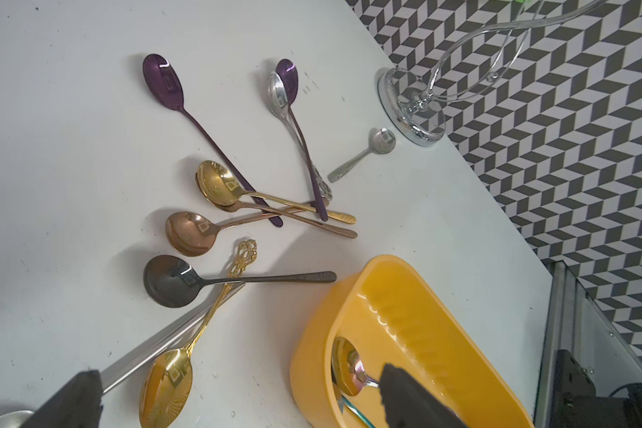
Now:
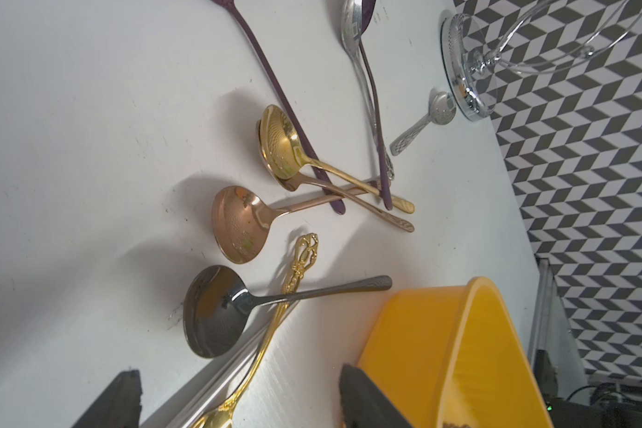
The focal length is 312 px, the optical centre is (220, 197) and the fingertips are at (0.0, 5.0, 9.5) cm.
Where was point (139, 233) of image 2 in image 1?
[124, 243]
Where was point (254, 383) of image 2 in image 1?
[205, 336]
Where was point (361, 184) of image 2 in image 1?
[297, 205]
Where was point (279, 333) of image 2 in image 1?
[228, 306]
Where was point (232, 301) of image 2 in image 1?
[180, 275]
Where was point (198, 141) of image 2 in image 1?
[163, 189]
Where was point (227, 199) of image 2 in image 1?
[177, 218]
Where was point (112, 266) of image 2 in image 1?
[105, 262]
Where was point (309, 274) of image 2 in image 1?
[253, 268]
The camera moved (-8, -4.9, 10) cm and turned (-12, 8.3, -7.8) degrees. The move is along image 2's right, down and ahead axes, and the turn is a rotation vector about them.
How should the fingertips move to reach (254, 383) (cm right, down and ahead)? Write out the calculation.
Same point in image 1: (205, 336)
Lens distortion: small
Without the rotation = (205, 336) rotated by (12, -8.3, 7.8) degrees = (148, 259)
Disparity in y = 259 − 383 = -124 px
Pixels from centre = 259 − 197 = 62 px
Depth = (focal length × move down − pixels from centre × move ahead) / disparity = (312 × (-4.9) − 62 × 10) / (-124) = (-1528.8 − 620) / (-124) = -2148.8 / (-124) = 17.3 cm
Right of the camera ≈ 1.8 cm
Down from the camera ≈ 9.6 cm
Offset = (right, down, depth) − fingertips = (1.8, 9.6, 17.3) − (0.0, 5.0, 9.5) = (1.8, 4.6, 7.8) cm
Is that point where the fingertips would close? no
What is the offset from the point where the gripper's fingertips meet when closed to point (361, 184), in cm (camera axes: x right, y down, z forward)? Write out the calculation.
Same point in image 1: (297, 205)
Lens distortion: small
Without the rotation = (297, 205) rotated by (12, -8.3, 7.8) degrees = (254, 147)
Disparity in x = 254 − 361 = -107 px
Pixels from centre = 254 − 220 = 34 px
Depth = (focal length × move right − pixels from centre × move ahead) / disparity = (312 × (-8) − 34 × 10) / (-107) = (-2496 − 340) / (-107) = -2836 / (-107) = 26.5 cm
Right of the camera = (x − centre x) × depth / focal length = (361 − 220) × 26.5 / 312 = 12.0 cm
Down from the camera = (y − centre y) × depth / focal length = (184 − 197) × 26.5 / 312 = -1.1 cm
Offset = (right, down, depth) − fingertips = (12.0, -1.1, 26.5) − (0.0, 5.0, 9.5) = (12.0, -6.1, 17.0) cm
Is that point where the fingertips would close? no
